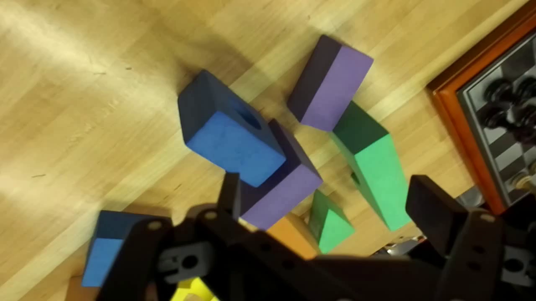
How wide is the small purple block at 335,87, so I know how far to open the claw?
About 2.1 inches
Measure the small purple block at 335,87 for me, longest side.
About 3.0 inches
Depth-wise, the green wedge or the green arch: which comes first?
The green arch
Which of these two is further from the camera: the larger purple block at 284,196, the chessboard?
The chessboard
